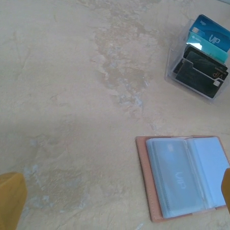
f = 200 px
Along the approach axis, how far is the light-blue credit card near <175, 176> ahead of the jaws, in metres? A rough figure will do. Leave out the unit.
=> 0.12
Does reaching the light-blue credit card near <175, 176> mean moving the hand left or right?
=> right
